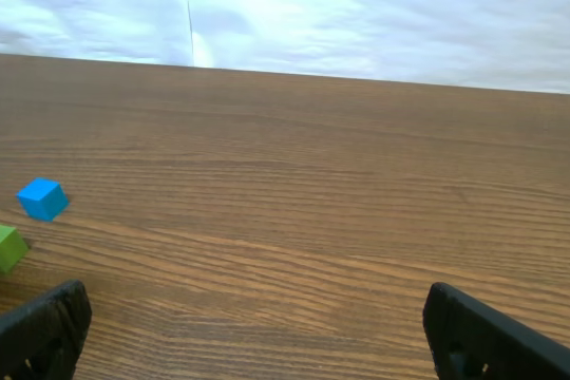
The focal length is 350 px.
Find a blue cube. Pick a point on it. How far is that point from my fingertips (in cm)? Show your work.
Where the fingertips would meet: at (254, 299), depth ≈ 9.9 cm
Blue cube: at (42, 200), depth ≈ 30.3 cm
Forward = object depth - fingertip depth = 30.3 - 9.9 = 20.4 cm
Right of the fingertips ≈ -18.6 cm
Down from the fingertips ≈ -2.5 cm
Total distance = √(forward² + right² + down²) = √(20.4² + (-18.6)² + (-2.5)²) = 27.7 cm
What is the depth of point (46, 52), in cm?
64.1
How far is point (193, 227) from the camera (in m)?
0.311
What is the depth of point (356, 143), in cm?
41.6
